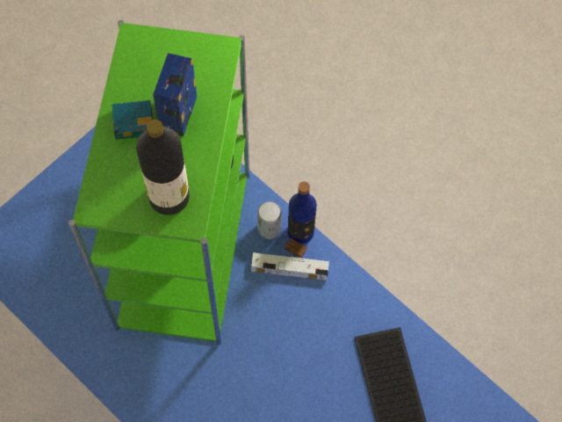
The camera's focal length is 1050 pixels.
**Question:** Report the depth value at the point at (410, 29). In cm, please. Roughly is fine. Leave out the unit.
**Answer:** 440

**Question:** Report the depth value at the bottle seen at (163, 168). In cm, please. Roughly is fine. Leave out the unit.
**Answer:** 204

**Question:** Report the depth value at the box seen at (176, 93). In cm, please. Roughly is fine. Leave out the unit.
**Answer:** 218

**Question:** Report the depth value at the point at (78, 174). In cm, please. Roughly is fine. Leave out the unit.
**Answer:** 309

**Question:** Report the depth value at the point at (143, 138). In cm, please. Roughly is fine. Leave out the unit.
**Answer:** 202

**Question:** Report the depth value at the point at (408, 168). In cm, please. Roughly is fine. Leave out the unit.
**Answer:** 413

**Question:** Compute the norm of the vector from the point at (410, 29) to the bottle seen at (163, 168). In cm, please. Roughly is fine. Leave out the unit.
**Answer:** 256

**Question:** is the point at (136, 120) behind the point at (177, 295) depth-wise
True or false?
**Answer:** false

